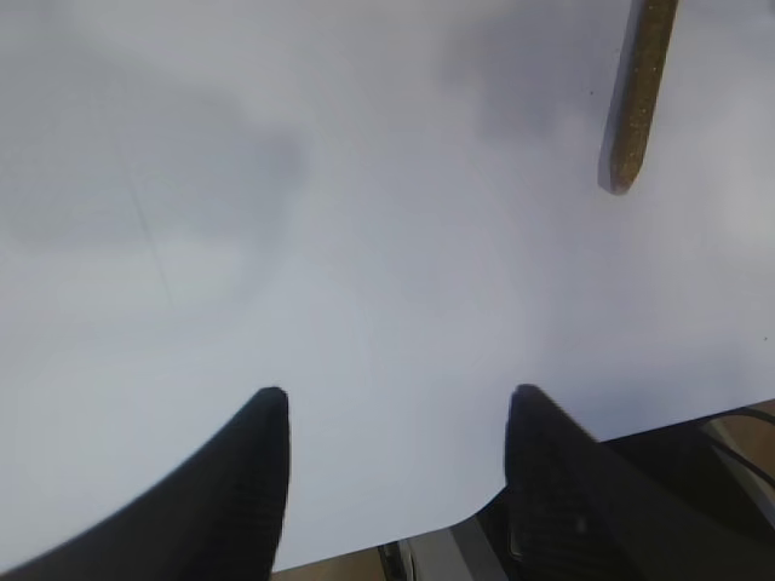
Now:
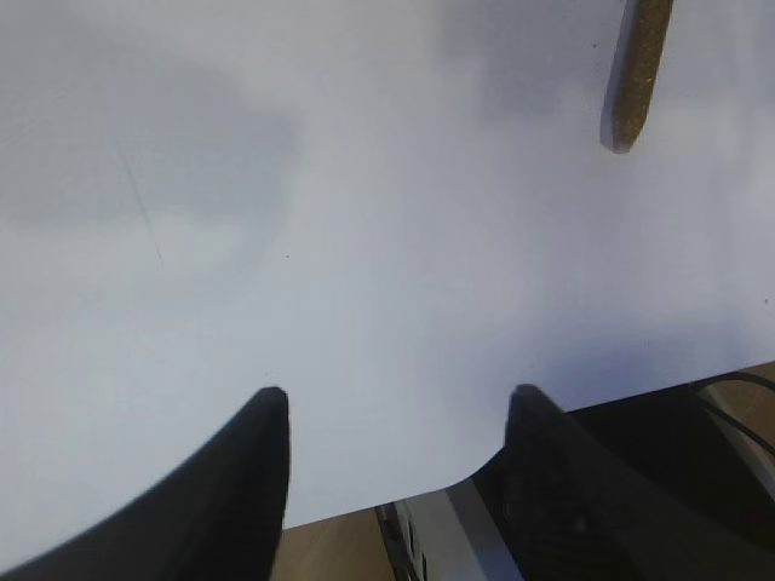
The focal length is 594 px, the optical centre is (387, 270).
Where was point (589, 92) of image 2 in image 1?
[587, 136]
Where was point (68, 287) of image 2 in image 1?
[77, 325]
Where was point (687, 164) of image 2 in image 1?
[684, 204]
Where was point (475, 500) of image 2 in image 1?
[478, 537]
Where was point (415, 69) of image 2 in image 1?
[419, 114]
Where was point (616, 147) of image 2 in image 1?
[614, 189]
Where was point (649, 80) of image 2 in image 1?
[645, 125]
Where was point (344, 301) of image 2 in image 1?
[348, 339]
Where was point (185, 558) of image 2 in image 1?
on the gripper
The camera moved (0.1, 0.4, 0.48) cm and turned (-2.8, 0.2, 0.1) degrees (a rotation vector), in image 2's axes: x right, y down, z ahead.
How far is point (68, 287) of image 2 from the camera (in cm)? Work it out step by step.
Same point in image 1: (77, 325)
Lens distortion: small
Without the rotation = (77, 325) rotated by (2.8, -0.2, -0.1) degrees = (75, 296)
Disparity in y = 296 - 287 = 9 px, too small to triangulate
Depth ≈ 26.0 cm
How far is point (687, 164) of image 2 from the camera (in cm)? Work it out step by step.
Same point in image 1: (684, 204)
Lens distortion: small
Without the rotation = (684, 204) rotated by (2.8, -0.2, -0.1) degrees = (683, 174)
Disparity in y = 174 - 164 = 10 px
Pixels from centre = 174 - 270 = -96 px
Depth = (focal length × move down - pixels from centre × move ahead) / disparity = (594 × 0.4 - (-96) × 0.48) / 10 = (237.6 - (-46.08)) / 10 = 283.68 / 10 = 28.4 cm
